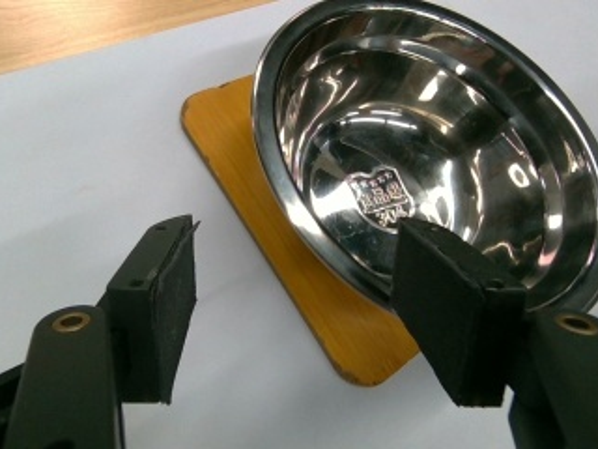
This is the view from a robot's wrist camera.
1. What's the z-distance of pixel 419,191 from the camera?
188 mm
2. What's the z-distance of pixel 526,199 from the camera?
177 mm
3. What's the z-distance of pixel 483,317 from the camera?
70 mm
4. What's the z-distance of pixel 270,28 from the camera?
212 mm
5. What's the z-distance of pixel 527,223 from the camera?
173 mm
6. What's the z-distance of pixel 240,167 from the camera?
169 mm
